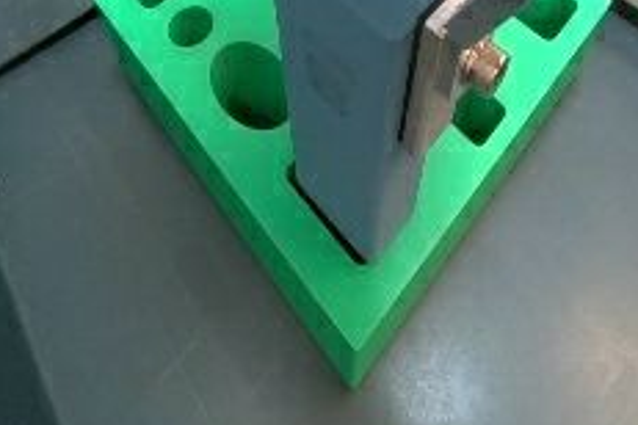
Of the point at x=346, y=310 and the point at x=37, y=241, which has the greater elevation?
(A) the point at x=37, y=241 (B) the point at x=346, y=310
B
